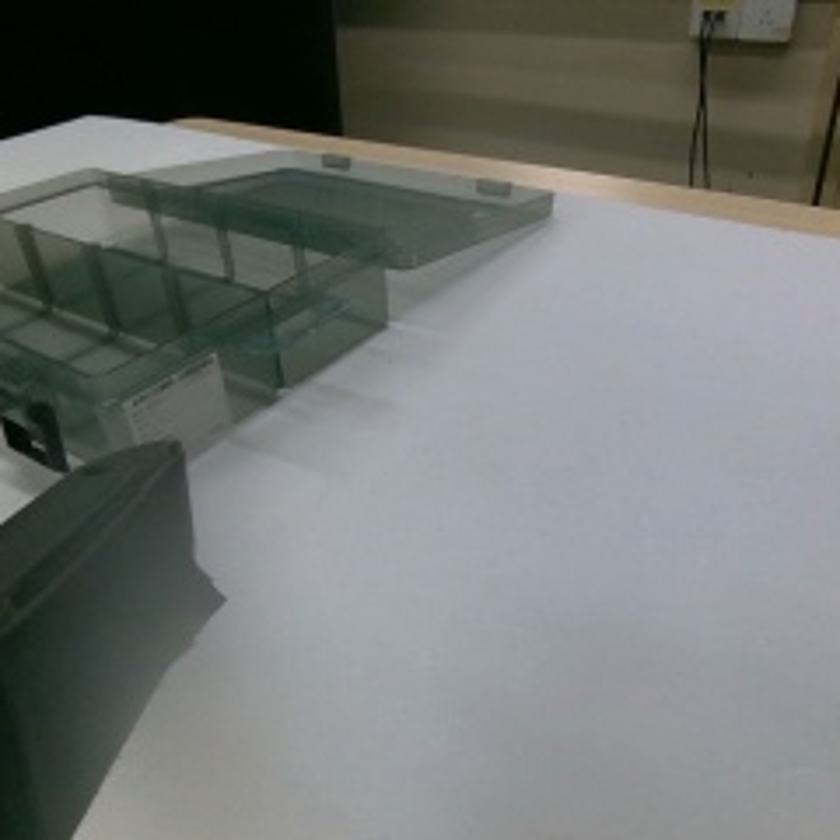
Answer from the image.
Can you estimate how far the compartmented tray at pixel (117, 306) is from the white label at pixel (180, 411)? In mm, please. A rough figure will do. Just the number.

99

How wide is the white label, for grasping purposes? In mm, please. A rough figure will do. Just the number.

32

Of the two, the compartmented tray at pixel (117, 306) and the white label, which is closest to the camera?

white label

